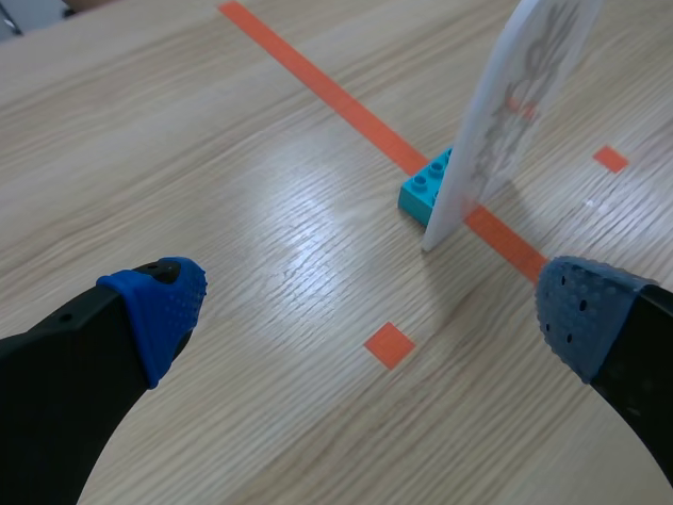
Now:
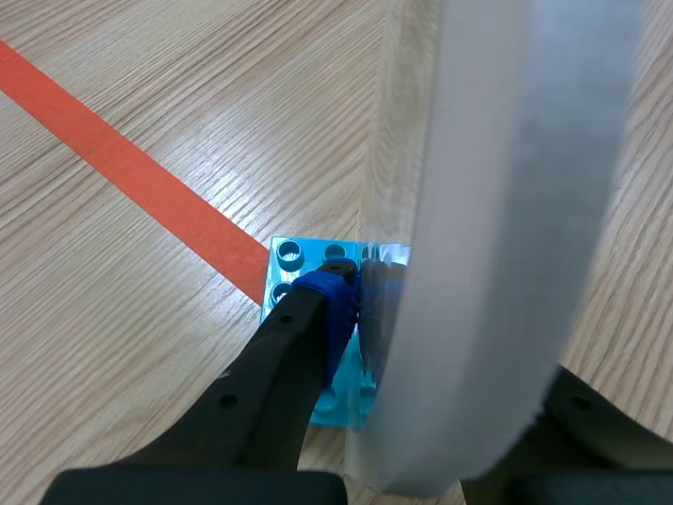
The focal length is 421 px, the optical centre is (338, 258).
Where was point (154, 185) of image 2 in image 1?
[363, 117]
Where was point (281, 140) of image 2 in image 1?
[443, 103]
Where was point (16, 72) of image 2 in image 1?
[281, 47]
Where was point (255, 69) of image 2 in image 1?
[428, 62]
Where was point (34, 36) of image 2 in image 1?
[292, 28]
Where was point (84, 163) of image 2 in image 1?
[321, 100]
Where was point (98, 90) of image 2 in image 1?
[329, 61]
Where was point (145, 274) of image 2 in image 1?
[356, 162]
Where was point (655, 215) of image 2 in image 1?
out of view
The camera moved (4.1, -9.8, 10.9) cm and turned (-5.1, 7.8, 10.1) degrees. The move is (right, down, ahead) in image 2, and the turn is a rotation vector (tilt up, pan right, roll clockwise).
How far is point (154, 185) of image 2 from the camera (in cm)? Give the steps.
Same point in image 1: (363, 117)
Lens distortion: small
Without the rotation = (363, 117) rotated by (5.1, -7.8, -10.1) degrees = (276, 76)
Parallax in x = 276 - 154 = 122 px
Pixels from centre = 276 - 338 = -62 px
Depth = (focal length · move right - pixels from centre · move ahead) / parallax = (421 · 4.1 - (-62) · 10.9) / 122 = (1726.1 - (-675.8)) / 122 = 2401.9 / 122 = 19.7 cm
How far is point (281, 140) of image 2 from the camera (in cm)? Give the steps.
Same point in image 1: (443, 103)
Lens distortion: small
Without the rotation = (443, 103) rotated by (5.1, -7.8, -10.1) degrees = (355, 51)
Parallax in y = 51 - 140 = -89 px
Pixels from centre = 51 - 258 = -207 px
Depth = (focal length · move down - pixels from centre · move ahead) / parallax = (421 · (-9.8) - (-207) · 10.9) / (-89) = (-4125.8 - (-2256.3)) / (-89) = -1869.5 / (-89) = 21.0 cm
